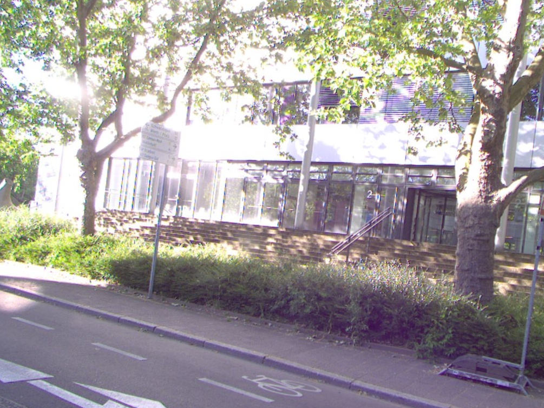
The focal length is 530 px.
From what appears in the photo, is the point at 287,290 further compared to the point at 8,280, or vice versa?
the point at 8,280

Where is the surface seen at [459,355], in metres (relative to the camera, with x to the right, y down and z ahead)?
(2.88, 2.22, 7.82)

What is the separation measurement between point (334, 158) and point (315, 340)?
53.1 ft

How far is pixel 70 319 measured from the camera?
8893mm

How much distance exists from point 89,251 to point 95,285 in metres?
1.30

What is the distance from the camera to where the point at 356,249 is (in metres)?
17.5

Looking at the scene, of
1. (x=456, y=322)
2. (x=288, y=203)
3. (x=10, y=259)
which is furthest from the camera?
(x=288, y=203)

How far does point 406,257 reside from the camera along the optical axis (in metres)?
16.5

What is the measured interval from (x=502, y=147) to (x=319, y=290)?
3.88 metres

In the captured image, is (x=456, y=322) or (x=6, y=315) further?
(x=6, y=315)

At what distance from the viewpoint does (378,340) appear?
8.58 metres

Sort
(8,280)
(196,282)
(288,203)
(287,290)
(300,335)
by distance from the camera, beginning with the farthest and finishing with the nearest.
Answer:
(288,203) → (8,280) → (196,282) → (287,290) → (300,335)

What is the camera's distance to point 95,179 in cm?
1456

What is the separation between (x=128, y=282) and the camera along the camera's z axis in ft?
40.0

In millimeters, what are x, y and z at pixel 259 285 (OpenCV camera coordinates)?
(-239, 1556, 10463)

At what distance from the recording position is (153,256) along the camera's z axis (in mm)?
12693

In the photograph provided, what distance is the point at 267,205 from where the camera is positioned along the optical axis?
30711mm

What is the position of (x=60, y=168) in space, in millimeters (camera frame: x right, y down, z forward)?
(-11278, -1799, 29906)

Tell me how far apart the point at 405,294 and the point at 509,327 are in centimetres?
170

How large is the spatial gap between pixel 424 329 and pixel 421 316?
0.28 metres

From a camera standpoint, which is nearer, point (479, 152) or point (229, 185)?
point (479, 152)

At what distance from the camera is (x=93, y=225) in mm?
14441

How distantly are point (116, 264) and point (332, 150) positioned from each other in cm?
1403
